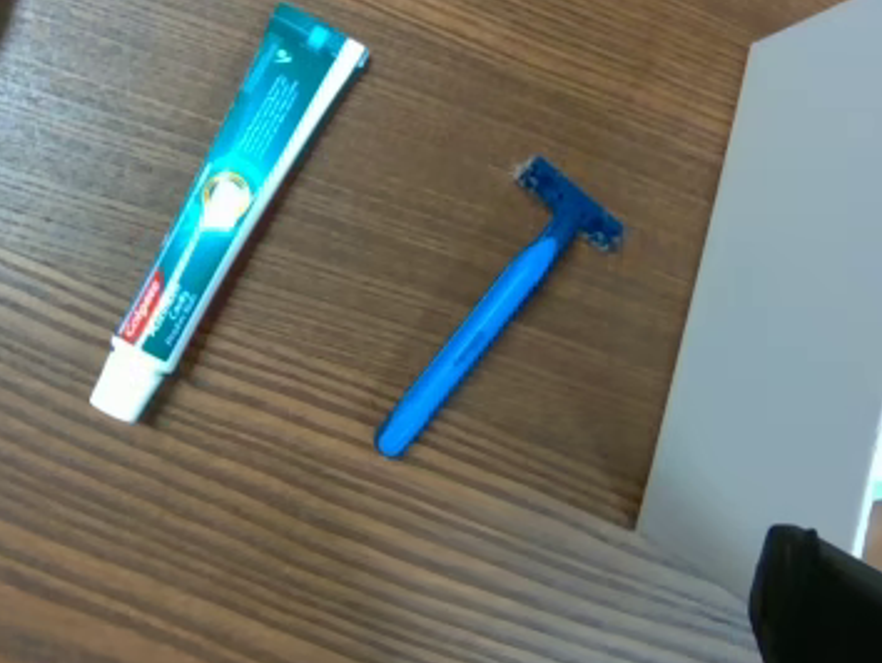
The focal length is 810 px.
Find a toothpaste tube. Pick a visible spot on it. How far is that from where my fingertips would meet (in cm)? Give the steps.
Where the fingertips would meet: pixel (361, 565), depth ≈ 9.5 cm
Toothpaste tube: pixel (310, 61), depth ≈ 26.3 cm
Forward = object depth − fingertip depth = 26.3 − 9.5 = 16.8 cm
Right of the fingertips ≈ -1.9 cm
Down from the fingertips ≈ -10.5 cm
Distance = √(forward² + right² + down²) = √(16.8² + (-1.9)² + (-10.5)²) = 19.9 cm
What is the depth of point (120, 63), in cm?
26.3
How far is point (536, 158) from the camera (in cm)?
27.6
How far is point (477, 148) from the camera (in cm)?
28.0
